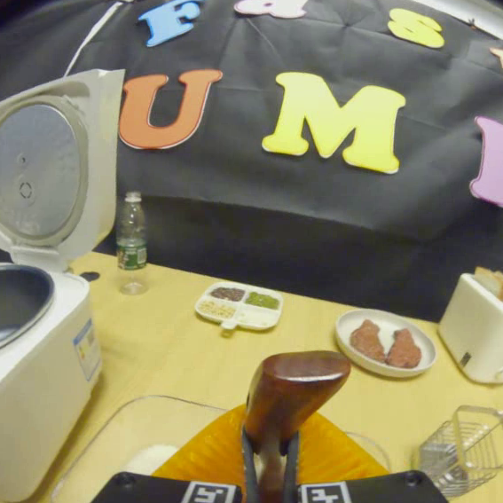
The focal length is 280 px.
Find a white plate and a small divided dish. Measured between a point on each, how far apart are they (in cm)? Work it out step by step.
White plate: at (389, 322), depth ≈ 55.8 cm
Small divided dish: at (236, 304), depth ≈ 55.7 cm
Gap in the image plane ≈ 32.3 cm
Depth gap = 55.8 - 55.7 = 0.1 cm
Straight-line distance = sqrt(gap in the image plane^2 + depth gap^2) = sqrt(32.3^2 + 0.1^2) = 32.3 cm
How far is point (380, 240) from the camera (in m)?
0.69
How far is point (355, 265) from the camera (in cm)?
72.4
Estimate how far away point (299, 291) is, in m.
0.77
